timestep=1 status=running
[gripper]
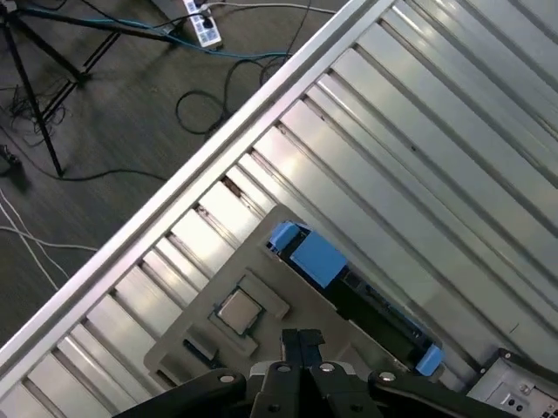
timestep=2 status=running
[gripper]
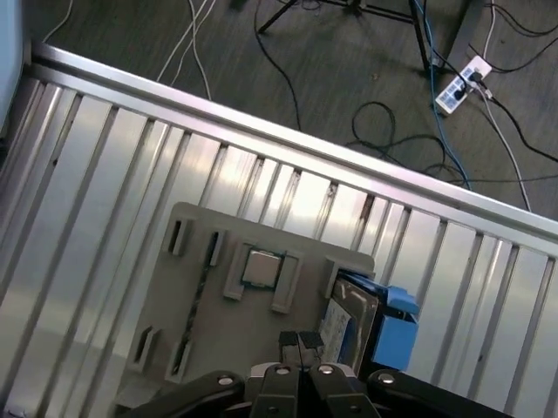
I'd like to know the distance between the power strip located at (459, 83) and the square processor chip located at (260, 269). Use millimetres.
Around 1217 mm
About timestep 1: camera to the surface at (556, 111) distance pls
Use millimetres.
Around 367 mm
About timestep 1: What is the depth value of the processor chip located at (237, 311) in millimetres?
Around 328 mm
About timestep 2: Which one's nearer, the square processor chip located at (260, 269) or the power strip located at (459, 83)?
The square processor chip
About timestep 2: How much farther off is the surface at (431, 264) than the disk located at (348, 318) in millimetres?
Around 122 mm
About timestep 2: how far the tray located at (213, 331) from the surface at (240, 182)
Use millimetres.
Around 149 mm
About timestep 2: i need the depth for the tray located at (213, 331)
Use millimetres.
Around 334 mm
